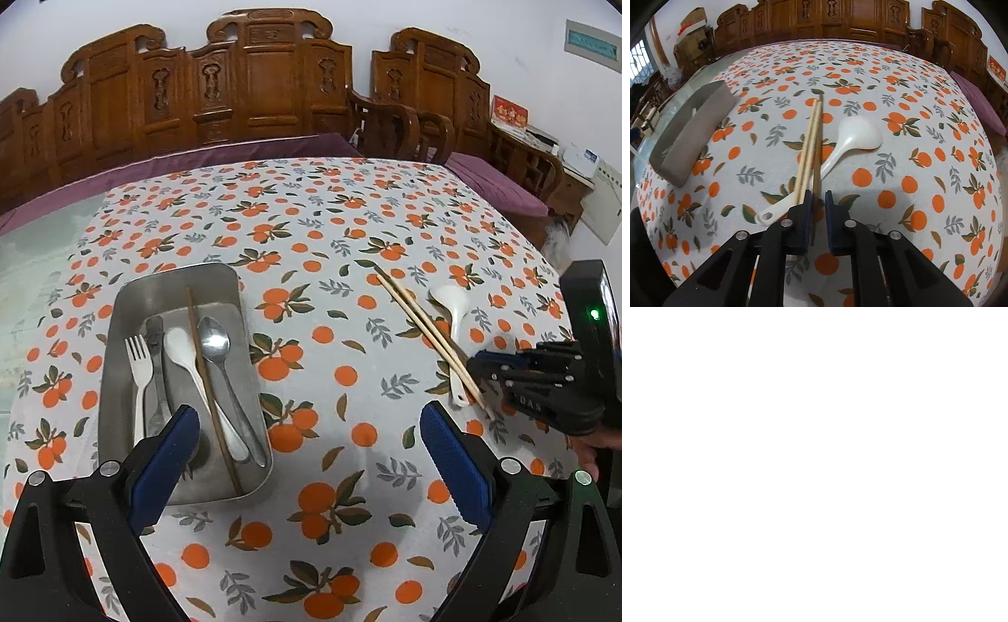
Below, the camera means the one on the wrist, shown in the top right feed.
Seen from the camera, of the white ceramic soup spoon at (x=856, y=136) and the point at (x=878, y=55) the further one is the point at (x=878, y=55).
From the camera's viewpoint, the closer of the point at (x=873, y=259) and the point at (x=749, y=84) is the point at (x=873, y=259).
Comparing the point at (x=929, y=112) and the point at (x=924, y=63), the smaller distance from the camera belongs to the point at (x=929, y=112).
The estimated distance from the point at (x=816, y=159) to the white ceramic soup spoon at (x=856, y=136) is 4.8 centimetres.
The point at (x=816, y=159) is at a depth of 15.3 centimetres.
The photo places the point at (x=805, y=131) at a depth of 18.1 centimetres.
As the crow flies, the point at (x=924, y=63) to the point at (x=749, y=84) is 55.8 centimetres.
